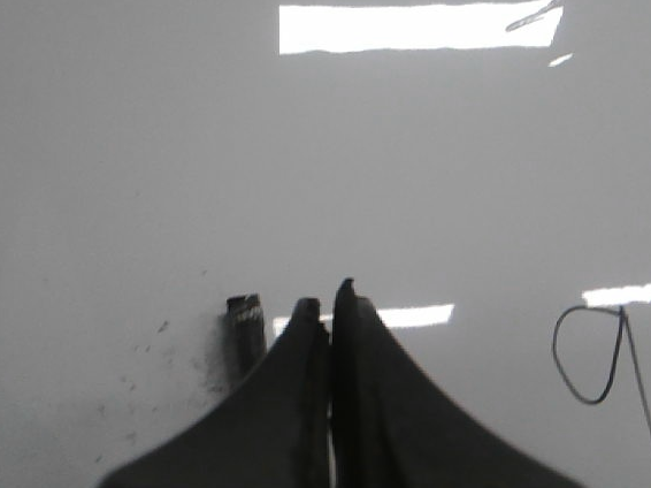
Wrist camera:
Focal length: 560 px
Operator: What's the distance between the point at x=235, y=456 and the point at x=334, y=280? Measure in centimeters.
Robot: ~31.9 cm
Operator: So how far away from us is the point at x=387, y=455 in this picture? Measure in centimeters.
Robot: ~7.0 cm
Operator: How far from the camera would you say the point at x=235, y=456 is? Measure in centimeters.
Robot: ~6.4 cm
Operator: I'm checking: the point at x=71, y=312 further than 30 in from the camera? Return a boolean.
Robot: false
